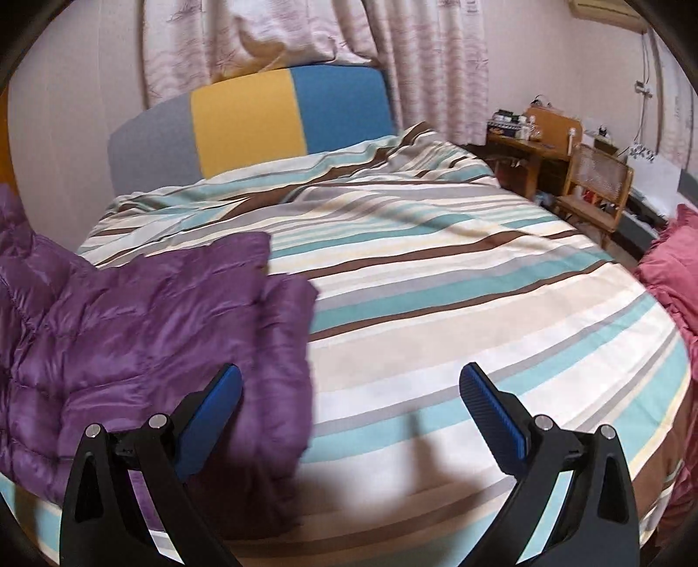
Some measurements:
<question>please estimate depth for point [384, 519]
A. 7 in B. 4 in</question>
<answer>B</answer>
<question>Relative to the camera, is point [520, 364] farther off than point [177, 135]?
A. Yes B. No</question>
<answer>B</answer>
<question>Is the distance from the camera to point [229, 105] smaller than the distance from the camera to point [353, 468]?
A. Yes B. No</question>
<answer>B</answer>
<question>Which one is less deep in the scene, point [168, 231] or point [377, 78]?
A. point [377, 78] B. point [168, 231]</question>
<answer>B</answer>
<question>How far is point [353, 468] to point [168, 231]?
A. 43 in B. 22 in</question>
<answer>B</answer>
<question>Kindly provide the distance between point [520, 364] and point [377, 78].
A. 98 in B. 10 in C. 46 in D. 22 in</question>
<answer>C</answer>
